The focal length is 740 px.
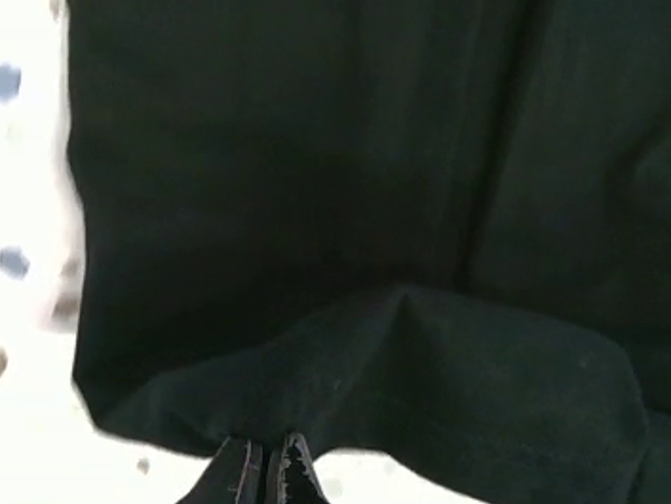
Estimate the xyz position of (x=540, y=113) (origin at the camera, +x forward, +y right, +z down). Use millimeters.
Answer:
(254, 68, -46)

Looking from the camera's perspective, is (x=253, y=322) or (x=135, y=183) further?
(x=253, y=322)

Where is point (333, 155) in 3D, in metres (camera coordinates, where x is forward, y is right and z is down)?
(0.234, -0.001, -0.030)

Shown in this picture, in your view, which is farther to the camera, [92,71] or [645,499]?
[645,499]

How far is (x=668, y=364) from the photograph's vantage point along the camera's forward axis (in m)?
0.255

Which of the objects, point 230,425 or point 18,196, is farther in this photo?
point 18,196

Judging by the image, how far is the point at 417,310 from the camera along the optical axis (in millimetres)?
216

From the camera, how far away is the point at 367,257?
0.248 metres

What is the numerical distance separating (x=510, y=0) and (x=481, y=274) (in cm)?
9.0

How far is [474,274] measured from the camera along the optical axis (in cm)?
26.4

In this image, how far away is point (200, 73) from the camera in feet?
0.698

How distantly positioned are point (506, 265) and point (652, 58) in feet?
0.290

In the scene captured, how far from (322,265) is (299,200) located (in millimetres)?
23

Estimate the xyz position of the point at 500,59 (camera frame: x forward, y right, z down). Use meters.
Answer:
(0.247, 0.053, -0.061)

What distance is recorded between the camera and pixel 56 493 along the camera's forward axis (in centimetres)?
23.8

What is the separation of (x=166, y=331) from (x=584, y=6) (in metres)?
0.170

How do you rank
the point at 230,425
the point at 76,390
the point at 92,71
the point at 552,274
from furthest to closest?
the point at 552,274 → the point at 76,390 → the point at 92,71 → the point at 230,425

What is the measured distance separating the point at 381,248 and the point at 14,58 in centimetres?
12.3

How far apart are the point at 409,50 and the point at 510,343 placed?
0.310ft

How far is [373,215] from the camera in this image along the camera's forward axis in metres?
0.246

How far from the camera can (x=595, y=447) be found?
0.743ft

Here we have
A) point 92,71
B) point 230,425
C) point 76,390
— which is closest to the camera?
point 230,425

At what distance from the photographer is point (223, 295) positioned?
231 mm
